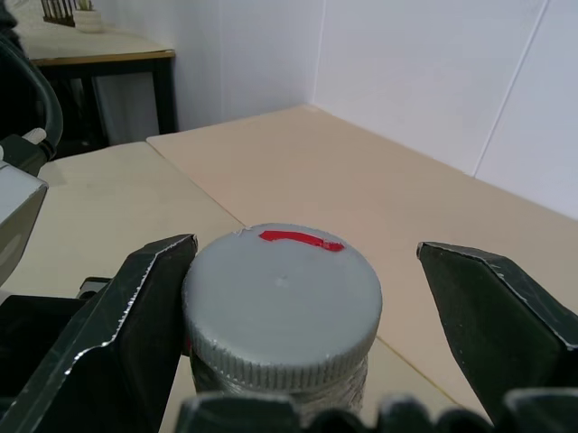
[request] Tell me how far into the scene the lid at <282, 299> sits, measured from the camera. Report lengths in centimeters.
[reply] 8 centimeters.
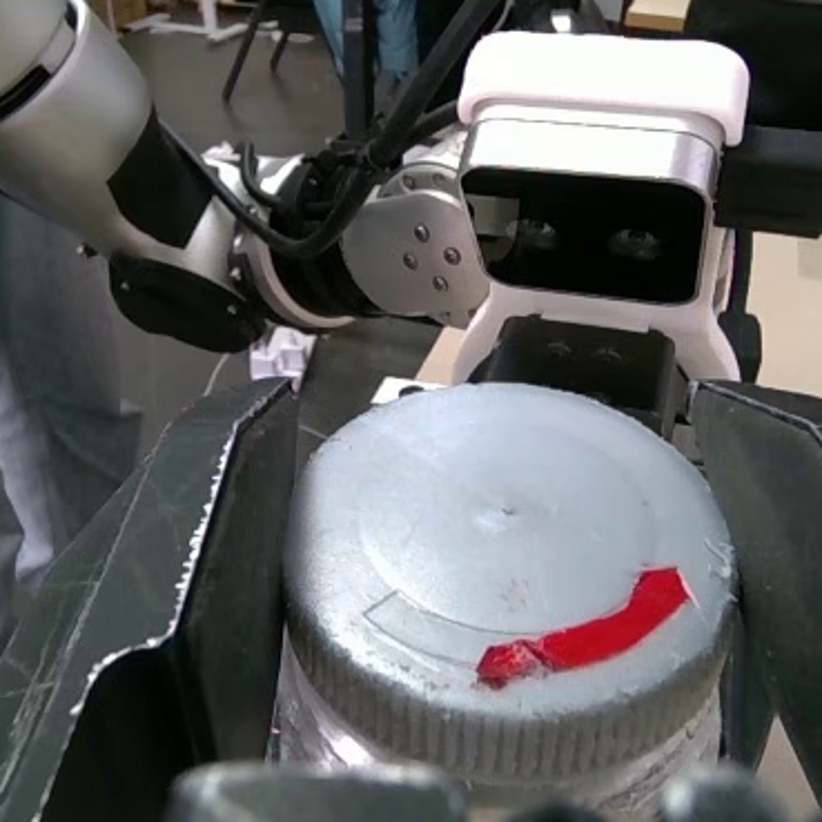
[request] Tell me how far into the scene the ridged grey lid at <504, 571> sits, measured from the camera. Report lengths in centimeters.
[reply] 8 centimeters.
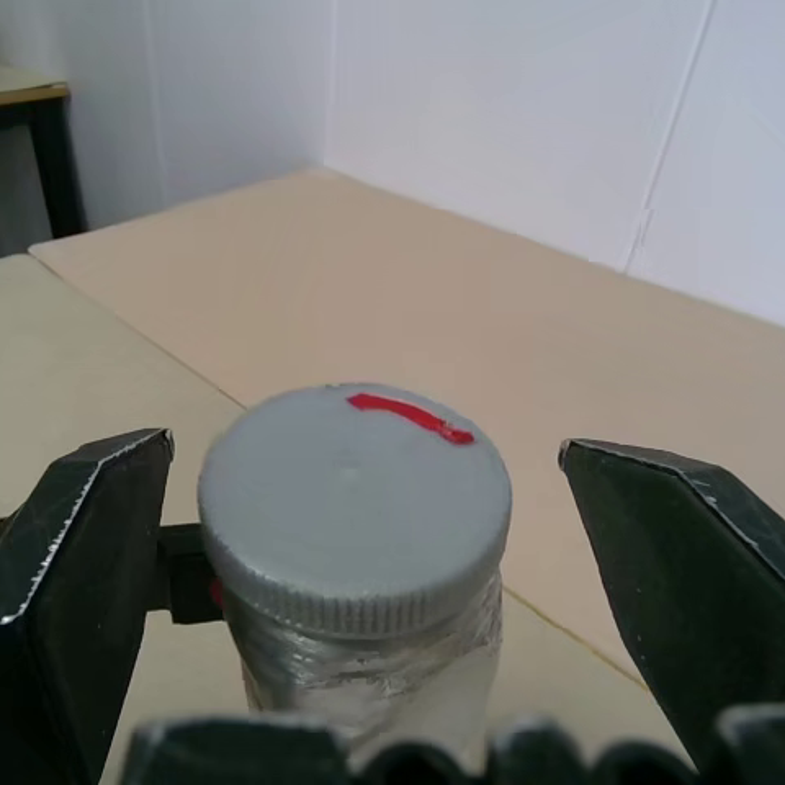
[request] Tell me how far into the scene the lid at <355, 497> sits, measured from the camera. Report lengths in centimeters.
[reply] 9 centimeters.
